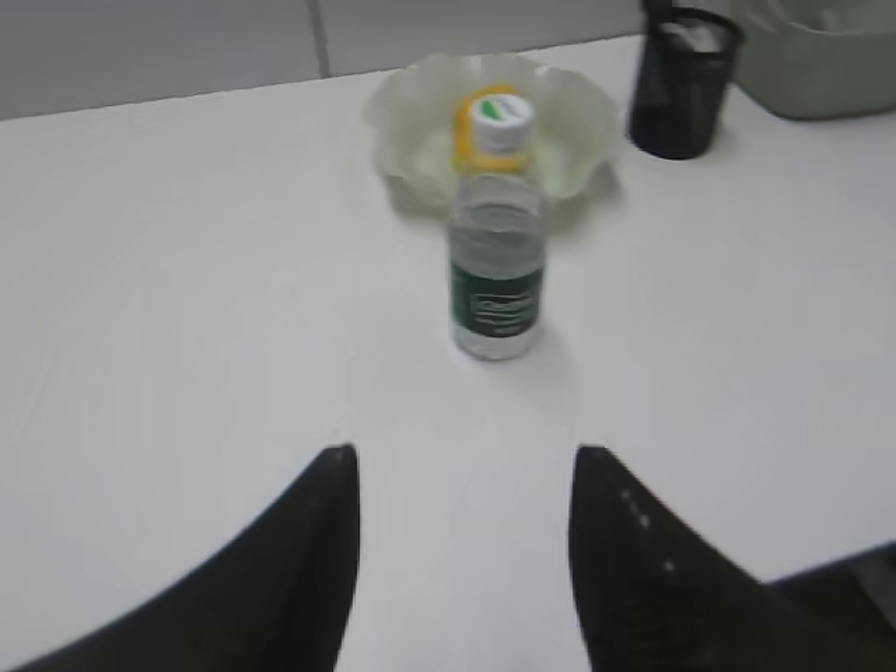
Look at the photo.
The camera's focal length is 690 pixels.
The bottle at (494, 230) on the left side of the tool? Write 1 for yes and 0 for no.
0
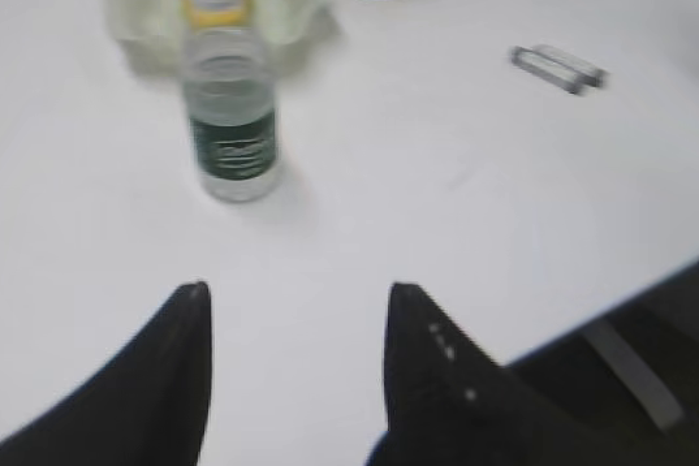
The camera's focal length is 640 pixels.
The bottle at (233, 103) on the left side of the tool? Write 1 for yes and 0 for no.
1
